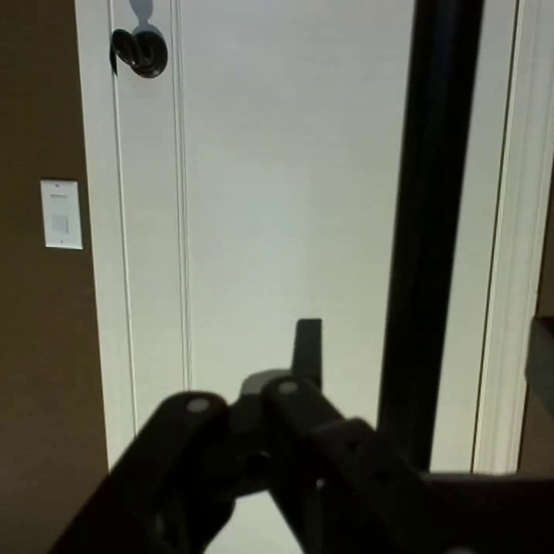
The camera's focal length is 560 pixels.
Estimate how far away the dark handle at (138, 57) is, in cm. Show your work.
Actual size ≈ 6.4 cm
Edge pixels: (138, 74), (139, 31)
Apparent size = √((139 - 138)² + (74 - 31)²) = 43 px
Distance = focal length × actual size / apparent size = 560 × 6.4 / 43 = 83.3 cm
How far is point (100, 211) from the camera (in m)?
0.943
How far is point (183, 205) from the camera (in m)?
0.902
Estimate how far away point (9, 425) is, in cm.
111.0
